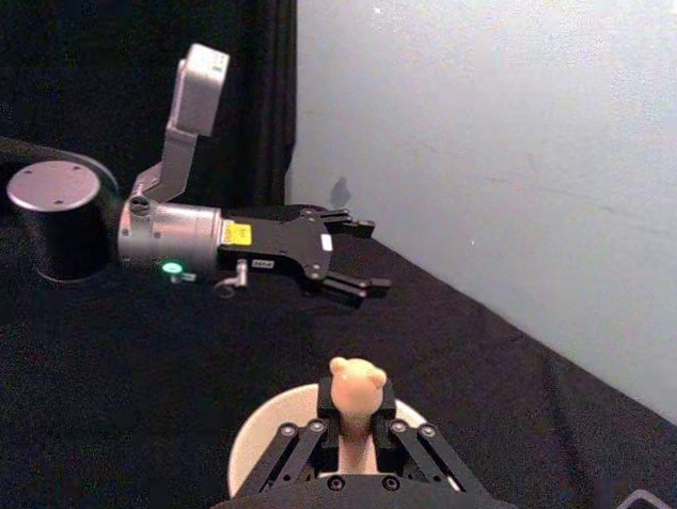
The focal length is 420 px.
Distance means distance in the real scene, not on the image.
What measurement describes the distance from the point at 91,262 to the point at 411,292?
40.1 cm

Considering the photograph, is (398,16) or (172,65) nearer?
(398,16)

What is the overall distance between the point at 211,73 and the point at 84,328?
0.327 m

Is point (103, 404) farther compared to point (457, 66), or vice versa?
point (457, 66)

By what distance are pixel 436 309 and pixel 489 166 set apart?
19.9cm

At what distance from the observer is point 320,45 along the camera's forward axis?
2.699 feet

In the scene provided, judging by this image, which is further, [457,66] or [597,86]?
[457,66]

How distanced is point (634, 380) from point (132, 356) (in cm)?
51.1

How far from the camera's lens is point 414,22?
0.617 metres

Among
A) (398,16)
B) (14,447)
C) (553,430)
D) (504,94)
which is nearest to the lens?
(14,447)

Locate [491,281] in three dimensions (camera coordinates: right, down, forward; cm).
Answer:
(20.7, 3.7, 57.0)

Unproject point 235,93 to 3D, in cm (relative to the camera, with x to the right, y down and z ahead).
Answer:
(-22.4, -35.0, 91.0)

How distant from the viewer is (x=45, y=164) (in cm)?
31.0

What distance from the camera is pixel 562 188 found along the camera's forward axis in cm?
47.3

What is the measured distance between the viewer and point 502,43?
0.506 m

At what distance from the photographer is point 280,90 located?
908 millimetres

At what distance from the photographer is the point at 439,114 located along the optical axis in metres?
0.604

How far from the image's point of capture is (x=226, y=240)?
0.346m

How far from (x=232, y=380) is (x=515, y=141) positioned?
422 mm

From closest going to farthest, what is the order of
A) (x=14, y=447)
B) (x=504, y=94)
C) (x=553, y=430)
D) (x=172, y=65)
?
(x=14, y=447), (x=553, y=430), (x=504, y=94), (x=172, y=65)

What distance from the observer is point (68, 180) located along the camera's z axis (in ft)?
1.002

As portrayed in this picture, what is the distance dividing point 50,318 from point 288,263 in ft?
0.941

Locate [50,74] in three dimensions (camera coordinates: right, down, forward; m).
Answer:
(-0.539, -0.337, 0.776)
